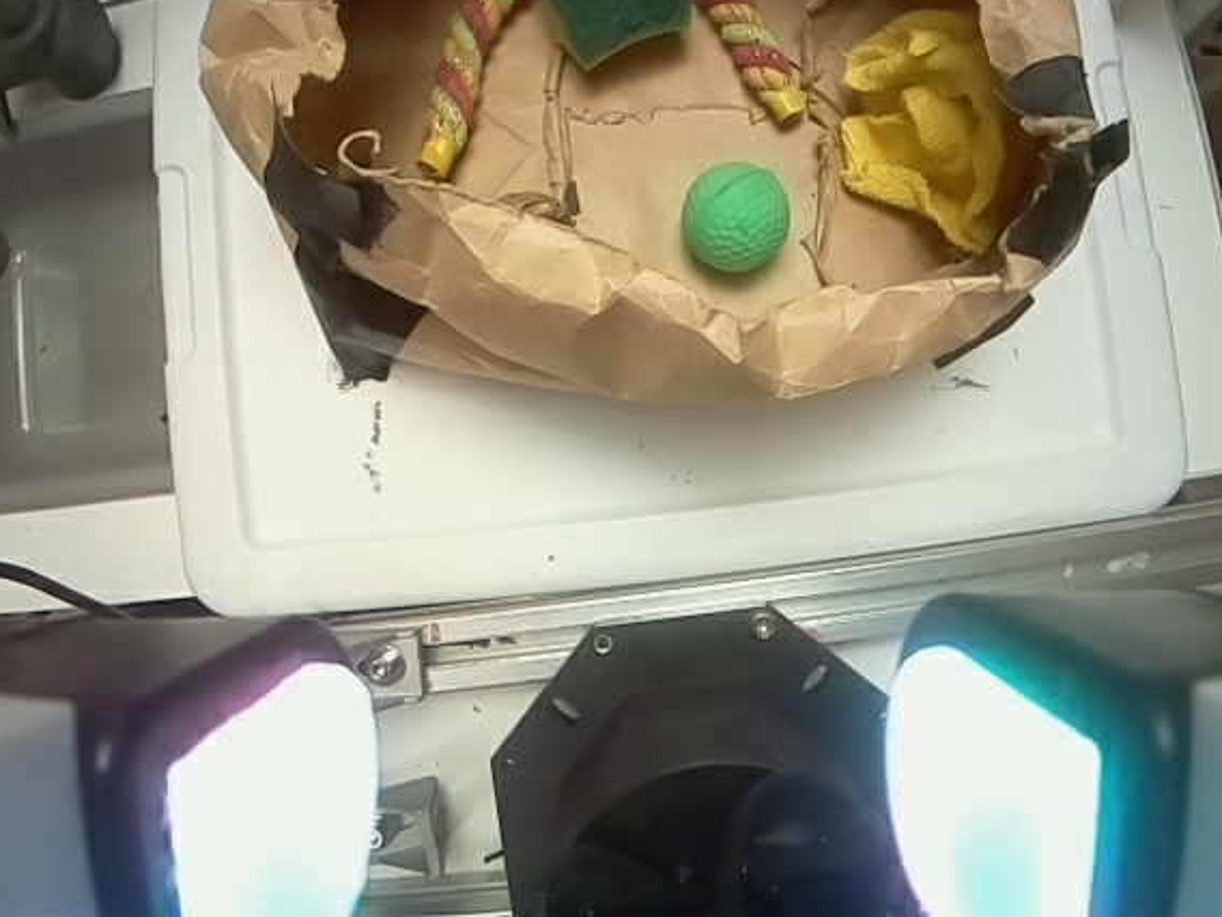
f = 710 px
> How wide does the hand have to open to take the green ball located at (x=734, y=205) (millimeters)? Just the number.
39
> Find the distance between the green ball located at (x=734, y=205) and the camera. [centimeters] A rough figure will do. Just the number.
26
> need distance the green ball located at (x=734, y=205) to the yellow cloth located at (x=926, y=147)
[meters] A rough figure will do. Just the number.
0.08
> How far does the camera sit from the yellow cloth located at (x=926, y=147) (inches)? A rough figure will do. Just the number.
10
